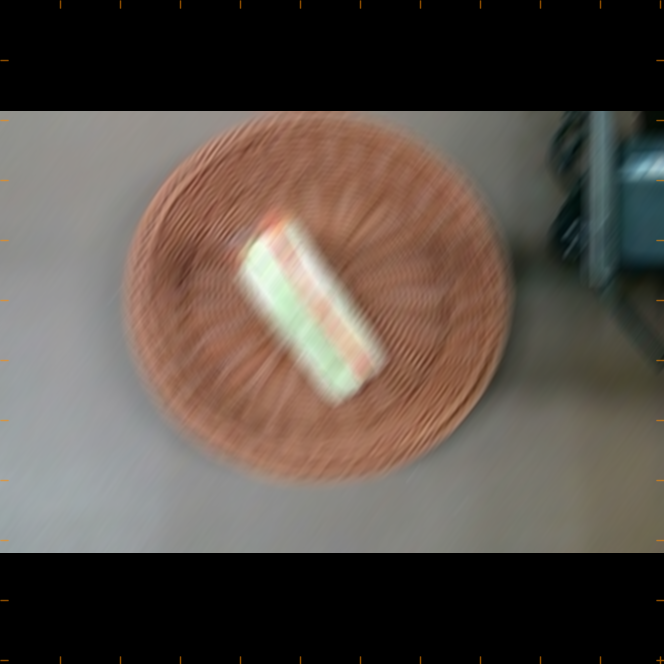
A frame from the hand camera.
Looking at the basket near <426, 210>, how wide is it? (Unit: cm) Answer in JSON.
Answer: {"answer_cm": 29.1}
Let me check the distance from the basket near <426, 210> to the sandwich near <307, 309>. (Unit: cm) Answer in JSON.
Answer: {"answer_cm": 16.5}
